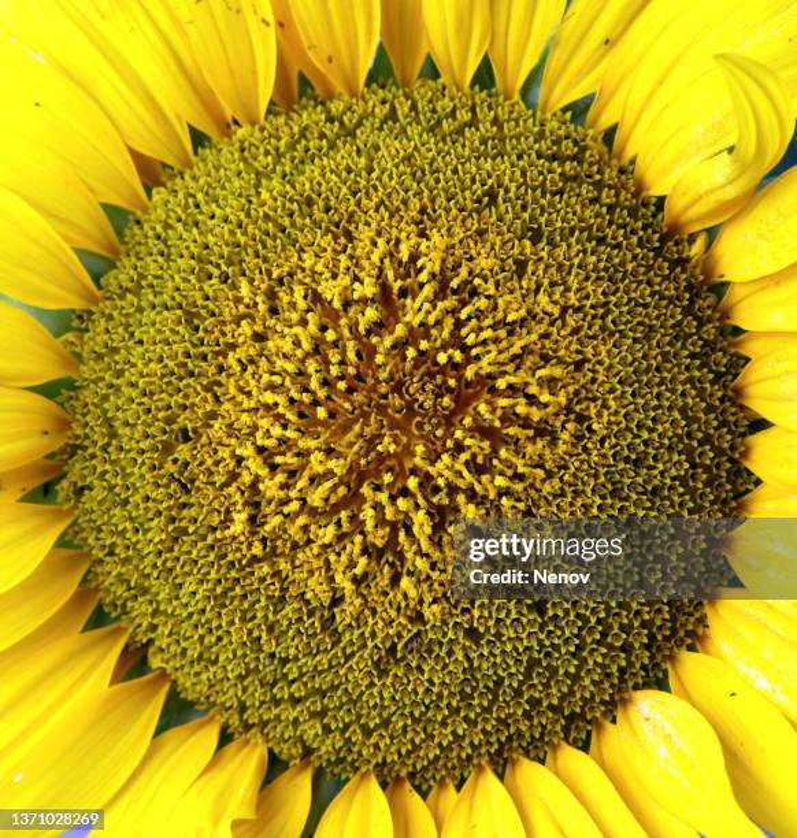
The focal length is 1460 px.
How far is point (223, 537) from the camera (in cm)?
31.7
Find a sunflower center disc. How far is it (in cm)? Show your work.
Pixel: (396, 422)
Edge pixels: (270, 745), (516, 104)
Span in pixels = √((516 - 270)² + (745 - 104)²) = 687 px
True span ≈ 14.8 cm
Distance = focal length × true span / span in pixels = 1460 × 14.8 / 687 = 31.5 cm
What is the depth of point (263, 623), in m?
0.320
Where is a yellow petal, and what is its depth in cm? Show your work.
Pixel: (163, 777)
Edge pixels: (114, 833), (212, 718)
Span in pixels = √((212 - 114)² + (833 - 718)²) = 151 px
True span ≈ 3.6 cm
Distance = focal length × true span / span in pixels = 1460 × 3.6 / 151 = 34.8 cm
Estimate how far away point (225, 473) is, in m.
0.316
